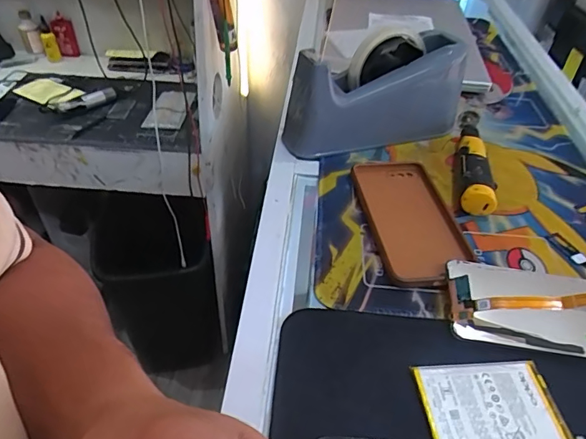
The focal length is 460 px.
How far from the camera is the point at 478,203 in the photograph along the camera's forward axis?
421 mm

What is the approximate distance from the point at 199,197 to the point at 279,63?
1.619ft

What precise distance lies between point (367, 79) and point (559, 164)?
230 millimetres

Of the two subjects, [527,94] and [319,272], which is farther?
[527,94]

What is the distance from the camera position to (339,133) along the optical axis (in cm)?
48.9

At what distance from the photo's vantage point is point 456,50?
484 mm

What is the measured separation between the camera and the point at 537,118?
56.8 cm

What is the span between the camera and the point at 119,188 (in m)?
1.04

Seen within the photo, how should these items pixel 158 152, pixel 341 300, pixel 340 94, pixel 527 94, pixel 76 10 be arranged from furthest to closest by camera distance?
pixel 76 10, pixel 158 152, pixel 527 94, pixel 340 94, pixel 341 300

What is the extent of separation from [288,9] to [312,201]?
0.87 meters

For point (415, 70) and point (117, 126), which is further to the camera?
point (117, 126)

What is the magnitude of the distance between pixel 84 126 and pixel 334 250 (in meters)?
0.85

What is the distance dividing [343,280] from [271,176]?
0.516 feet

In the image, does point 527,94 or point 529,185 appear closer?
point 529,185

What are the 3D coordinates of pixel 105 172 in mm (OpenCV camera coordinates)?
(-411, -103, 1014)

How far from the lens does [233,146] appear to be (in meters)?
1.27

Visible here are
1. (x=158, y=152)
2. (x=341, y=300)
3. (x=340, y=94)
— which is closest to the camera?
(x=341, y=300)

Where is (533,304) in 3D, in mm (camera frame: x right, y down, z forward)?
(166, 59, 320)

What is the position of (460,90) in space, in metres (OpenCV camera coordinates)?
(0.217, -0.166, 0.596)

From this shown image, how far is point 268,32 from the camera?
48.46 inches

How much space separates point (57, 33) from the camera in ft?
3.99

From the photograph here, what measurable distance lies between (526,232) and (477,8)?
30.42 inches

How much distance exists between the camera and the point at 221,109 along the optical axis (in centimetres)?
105.5
